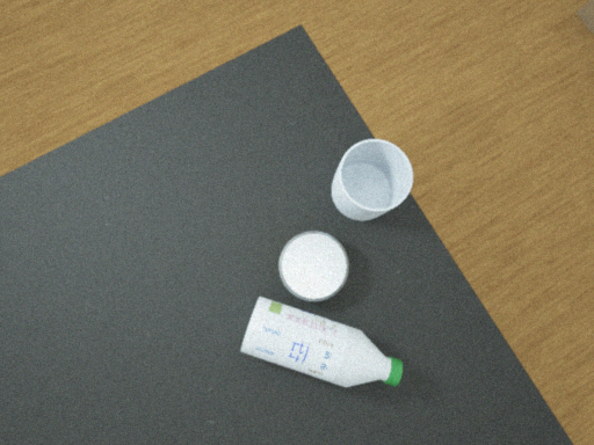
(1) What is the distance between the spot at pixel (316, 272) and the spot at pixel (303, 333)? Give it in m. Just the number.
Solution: 0.07
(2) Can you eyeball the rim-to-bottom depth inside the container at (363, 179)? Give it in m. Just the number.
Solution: 0.07
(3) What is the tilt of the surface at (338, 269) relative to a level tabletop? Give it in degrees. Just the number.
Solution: 0
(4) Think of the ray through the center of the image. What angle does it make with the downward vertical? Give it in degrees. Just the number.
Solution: 9
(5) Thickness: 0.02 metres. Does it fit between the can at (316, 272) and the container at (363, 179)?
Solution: yes
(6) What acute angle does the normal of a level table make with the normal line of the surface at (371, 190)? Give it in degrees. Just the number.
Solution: 0
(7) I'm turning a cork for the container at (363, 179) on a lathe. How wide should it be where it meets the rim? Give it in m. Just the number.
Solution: 0.08
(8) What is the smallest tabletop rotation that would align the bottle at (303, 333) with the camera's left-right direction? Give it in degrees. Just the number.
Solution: 18
